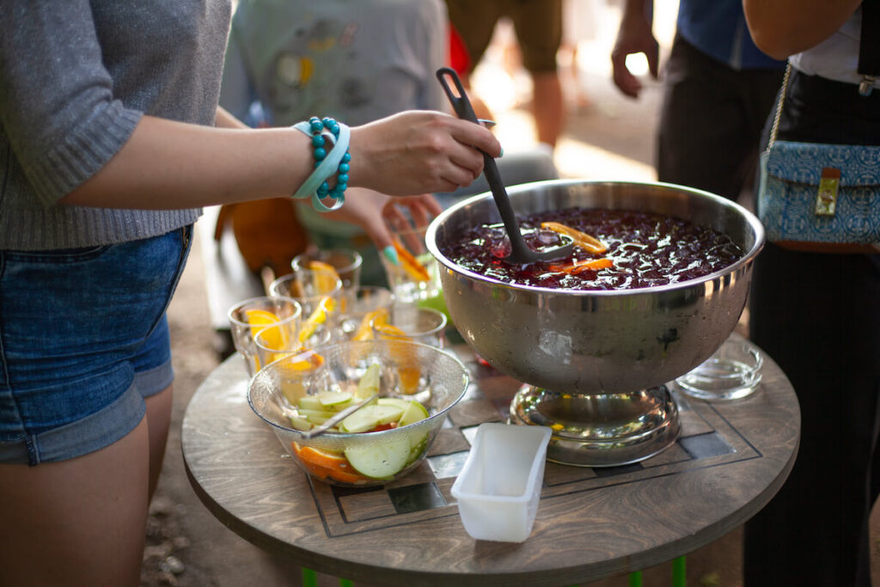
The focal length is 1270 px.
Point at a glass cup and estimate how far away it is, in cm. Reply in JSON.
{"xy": [413, 271], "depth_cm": 174.9}
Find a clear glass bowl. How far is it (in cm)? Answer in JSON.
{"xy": [345, 377], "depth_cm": 147.7}
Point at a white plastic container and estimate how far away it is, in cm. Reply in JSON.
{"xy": [503, 481], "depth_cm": 127.9}
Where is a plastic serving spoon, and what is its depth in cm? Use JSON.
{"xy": [498, 185], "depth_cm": 136.4}
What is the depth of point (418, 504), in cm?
129.5
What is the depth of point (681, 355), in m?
1.265
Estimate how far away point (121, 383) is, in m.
1.365
